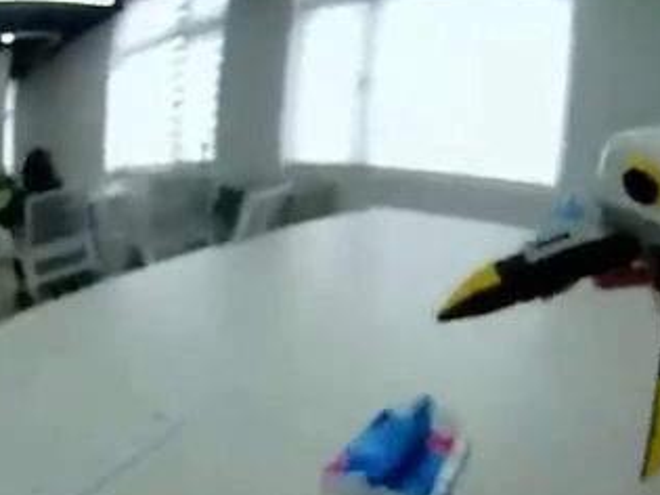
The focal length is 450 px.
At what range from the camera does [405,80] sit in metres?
2.485

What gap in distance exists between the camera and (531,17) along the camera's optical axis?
6.648 feet

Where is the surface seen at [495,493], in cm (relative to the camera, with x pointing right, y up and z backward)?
(14.2, -21.8, -33.2)

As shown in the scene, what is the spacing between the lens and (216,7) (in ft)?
10.391

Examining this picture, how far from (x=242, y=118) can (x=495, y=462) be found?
3112mm

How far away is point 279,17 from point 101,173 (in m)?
2.534

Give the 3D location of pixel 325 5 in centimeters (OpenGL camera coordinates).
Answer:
(-11.7, 162.0, -267.5)

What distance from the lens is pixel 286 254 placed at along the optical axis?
119.5 centimetres

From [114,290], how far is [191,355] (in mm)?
432

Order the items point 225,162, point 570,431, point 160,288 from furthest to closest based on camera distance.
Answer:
point 225,162 → point 160,288 → point 570,431

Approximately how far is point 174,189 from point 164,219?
172 millimetres

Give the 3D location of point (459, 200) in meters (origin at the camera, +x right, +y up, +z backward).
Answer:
(0.715, 0.277, -2.422)

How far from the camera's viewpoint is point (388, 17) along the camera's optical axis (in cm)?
246.8

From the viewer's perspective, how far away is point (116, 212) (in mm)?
2680

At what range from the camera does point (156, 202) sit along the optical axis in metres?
2.363

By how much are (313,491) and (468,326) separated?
1.501 feet

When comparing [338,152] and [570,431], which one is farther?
[338,152]

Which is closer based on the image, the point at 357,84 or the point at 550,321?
the point at 550,321

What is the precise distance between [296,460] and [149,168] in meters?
3.916

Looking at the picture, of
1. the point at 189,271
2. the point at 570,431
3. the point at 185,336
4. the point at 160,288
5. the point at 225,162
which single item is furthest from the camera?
the point at 225,162

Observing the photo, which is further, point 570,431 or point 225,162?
point 225,162

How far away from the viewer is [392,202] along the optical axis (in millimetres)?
2651

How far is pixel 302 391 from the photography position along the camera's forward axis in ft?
1.709
